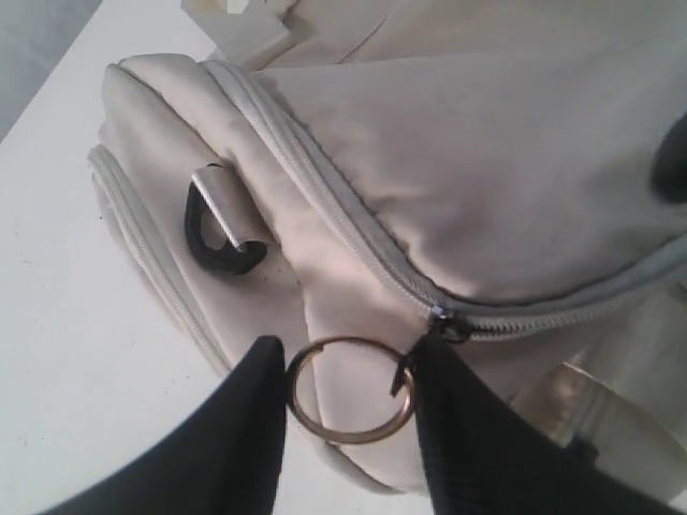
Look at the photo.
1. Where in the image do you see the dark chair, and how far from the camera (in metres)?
I don't see any dark chair in this image.
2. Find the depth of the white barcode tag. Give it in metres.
I can't see the white barcode tag here.
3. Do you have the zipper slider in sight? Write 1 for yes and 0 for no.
1
